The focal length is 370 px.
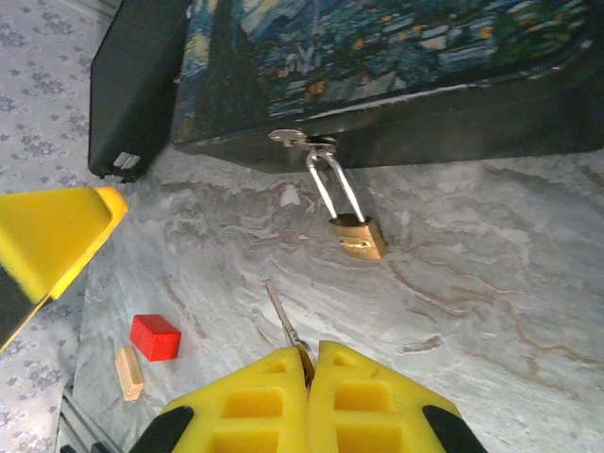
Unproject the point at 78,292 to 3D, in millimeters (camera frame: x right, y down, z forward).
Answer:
(-422, 122, 687)

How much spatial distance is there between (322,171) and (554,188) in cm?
14.7

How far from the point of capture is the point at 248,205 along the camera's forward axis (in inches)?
12.98

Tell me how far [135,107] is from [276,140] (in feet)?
0.899

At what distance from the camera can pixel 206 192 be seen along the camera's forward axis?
1.270 ft

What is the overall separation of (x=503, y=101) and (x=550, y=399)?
128 mm

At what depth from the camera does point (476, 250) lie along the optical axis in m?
0.186

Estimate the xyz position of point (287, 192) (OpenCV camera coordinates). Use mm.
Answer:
(-13, -28, 295)

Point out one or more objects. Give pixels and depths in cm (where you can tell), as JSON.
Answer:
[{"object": "key", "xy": [284, 316]}, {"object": "padlock", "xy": [360, 237], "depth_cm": 21.2}]

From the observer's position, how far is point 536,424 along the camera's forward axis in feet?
0.519

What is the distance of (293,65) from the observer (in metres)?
0.173

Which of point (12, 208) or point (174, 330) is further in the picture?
point (174, 330)

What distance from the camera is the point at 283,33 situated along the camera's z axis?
0.182m

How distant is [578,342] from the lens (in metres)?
0.152

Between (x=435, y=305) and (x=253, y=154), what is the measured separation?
14.2 cm

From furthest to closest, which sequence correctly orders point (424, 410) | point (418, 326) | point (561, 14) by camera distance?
point (418, 326) → point (561, 14) → point (424, 410)

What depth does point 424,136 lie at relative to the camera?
0.530ft

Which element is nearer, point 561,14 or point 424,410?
point 424,410
